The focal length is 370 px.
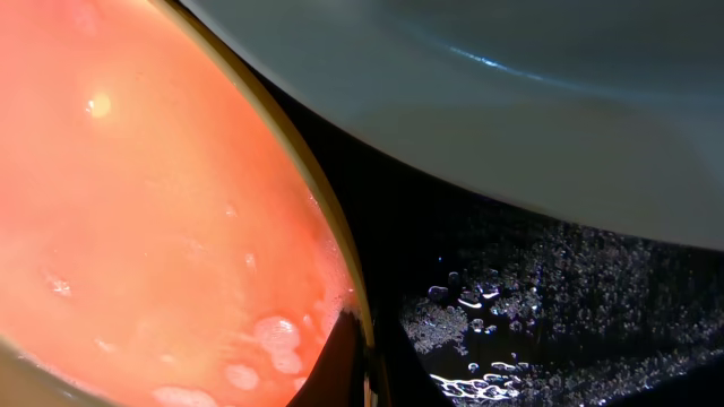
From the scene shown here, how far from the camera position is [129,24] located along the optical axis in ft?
0.263

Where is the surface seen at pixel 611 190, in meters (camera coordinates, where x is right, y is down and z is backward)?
(0.047, -0.002, -0.067)

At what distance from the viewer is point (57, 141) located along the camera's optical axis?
0.333 feet

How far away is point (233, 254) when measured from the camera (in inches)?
3.98

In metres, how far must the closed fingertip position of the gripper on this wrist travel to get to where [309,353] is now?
0.020

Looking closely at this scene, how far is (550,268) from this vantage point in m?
0.081

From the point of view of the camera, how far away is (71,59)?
0.089 meters

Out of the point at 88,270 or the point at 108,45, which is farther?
the point at 88,270

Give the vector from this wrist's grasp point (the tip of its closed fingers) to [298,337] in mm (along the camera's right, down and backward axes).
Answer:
(-17, 4, -10)

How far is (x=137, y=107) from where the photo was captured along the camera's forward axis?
0.089 metres

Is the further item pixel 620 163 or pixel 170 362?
pixel 170 362

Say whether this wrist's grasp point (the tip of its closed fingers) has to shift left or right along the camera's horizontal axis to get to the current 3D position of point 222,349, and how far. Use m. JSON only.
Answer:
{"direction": "left", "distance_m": 0.044}

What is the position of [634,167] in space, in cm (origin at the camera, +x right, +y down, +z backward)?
(4.9, -0.6, -6.4)

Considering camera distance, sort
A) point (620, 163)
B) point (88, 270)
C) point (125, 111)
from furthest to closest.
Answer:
1. point (88, 270)
2. point (125, 111)
3. point (620, 163)

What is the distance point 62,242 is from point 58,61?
0.059m

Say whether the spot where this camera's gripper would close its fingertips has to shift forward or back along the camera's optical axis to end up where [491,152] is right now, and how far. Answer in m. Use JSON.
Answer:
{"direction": "back", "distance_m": 0.024}

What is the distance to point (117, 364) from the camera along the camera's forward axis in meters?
0.136

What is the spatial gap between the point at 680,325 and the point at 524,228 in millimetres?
39

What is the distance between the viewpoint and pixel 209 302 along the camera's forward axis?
0.111m

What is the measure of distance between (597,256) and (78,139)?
0.433ft

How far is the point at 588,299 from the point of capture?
0.269ft

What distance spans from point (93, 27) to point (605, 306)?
133mm

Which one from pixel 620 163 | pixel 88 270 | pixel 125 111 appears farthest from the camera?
pixel 88 270

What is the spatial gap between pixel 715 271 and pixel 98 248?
0.518ft

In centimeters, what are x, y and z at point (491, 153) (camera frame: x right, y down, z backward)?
(2.6, -0.9, -7.1)

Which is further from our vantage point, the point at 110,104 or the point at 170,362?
the point at 170,362

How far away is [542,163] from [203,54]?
73 millimetres
